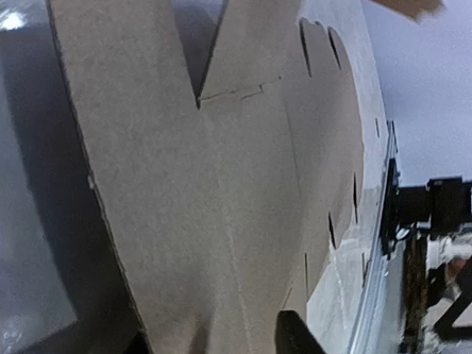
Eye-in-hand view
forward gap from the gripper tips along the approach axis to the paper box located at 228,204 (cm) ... 5.6
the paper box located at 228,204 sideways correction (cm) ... right by 0.3
